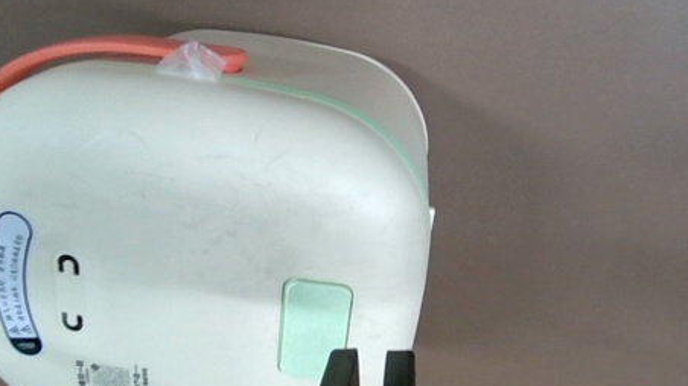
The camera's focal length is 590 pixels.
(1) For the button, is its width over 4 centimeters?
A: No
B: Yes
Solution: A: No
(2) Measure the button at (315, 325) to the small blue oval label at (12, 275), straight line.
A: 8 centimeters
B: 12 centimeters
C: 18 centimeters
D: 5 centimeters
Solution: B: 12 centimeters
